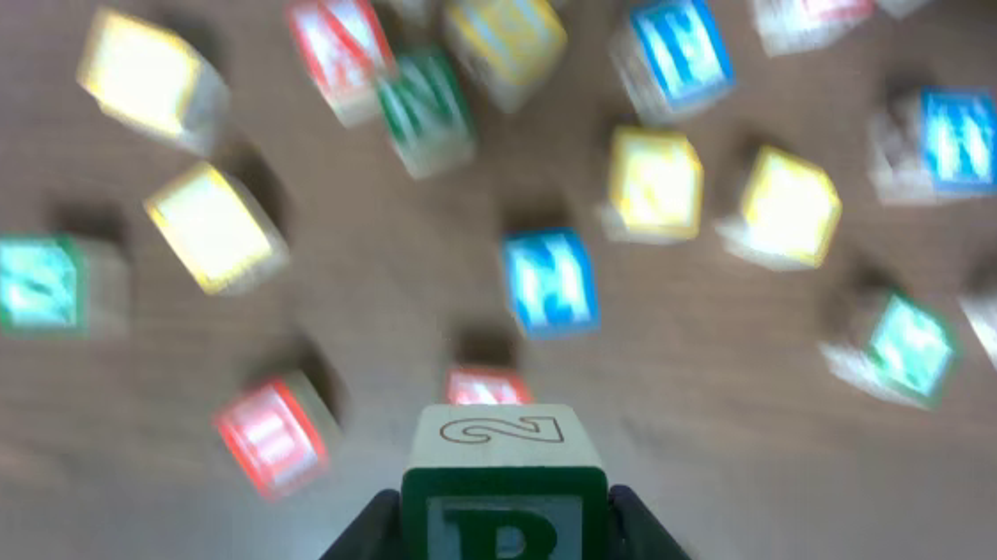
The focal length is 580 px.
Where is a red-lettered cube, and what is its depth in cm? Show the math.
Location: (281, 433)
Edge pixels: (239, 461), (327, 408)
Size in pixels = sqrt((327 - 239)^2 + (461 - 408)^2) = 103 px
Real size ≈ 3.8 cm
Distance from the camera = focal length * real size / size in pixels = 580 * 3.8 / 103 = 21.4 cm
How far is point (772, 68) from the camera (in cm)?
25.4
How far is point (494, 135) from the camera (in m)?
0.247
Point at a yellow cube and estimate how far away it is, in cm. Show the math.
Location: (146, 77)
Edge pixels: (136, 126), (173, 32)
Size in pixels = sqrt((173 - 136)^2 + (126 - 32)^2) = 101 px
Real size ≈ 3.7 cm
Distance from the camera = focal length * real size / size in pixels = 580 * 3.7 / 101 = 21.2 cm
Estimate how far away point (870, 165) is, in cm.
25.9
